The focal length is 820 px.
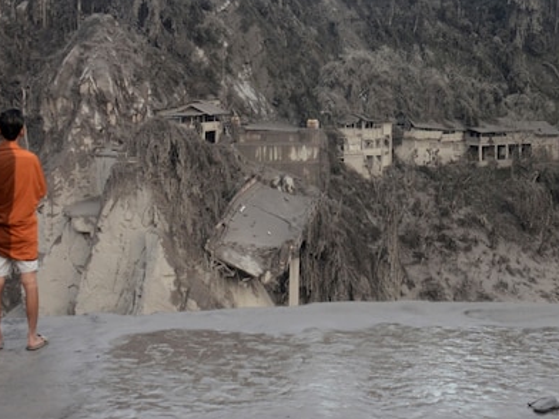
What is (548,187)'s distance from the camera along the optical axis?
34984 millimetres

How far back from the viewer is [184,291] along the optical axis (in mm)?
19867

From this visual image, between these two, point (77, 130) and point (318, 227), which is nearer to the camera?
point (318, 227)

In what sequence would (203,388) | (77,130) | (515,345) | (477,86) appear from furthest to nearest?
(477,86) > (77,130) > (515,345) > (203,388)

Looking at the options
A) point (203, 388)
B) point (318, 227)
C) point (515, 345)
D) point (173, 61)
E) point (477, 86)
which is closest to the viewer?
point (203, 388)

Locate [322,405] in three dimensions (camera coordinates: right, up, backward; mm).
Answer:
(213, -941, -4022)

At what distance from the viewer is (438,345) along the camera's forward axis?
520 centimetres

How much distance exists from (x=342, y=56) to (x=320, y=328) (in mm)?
33952

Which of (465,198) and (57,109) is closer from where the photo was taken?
(57,109)

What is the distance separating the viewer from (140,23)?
34.0 metres

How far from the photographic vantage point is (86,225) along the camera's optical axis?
22.8 meters

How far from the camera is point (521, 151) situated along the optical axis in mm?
36416

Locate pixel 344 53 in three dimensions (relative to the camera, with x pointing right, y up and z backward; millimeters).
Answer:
(3107, 7472, -38726)

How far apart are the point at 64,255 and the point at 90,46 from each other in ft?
32.4

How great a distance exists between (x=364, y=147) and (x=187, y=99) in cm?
758

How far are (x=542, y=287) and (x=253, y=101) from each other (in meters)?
13.9

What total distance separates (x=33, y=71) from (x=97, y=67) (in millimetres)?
6380

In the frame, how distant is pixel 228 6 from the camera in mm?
36172

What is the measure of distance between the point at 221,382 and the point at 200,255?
16.2 meters

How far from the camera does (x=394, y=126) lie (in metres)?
35.2

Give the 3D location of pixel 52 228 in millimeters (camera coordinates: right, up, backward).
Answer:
(-6465, -523, -23852)

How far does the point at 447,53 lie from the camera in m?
42.2

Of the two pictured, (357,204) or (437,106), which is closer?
(357,204)
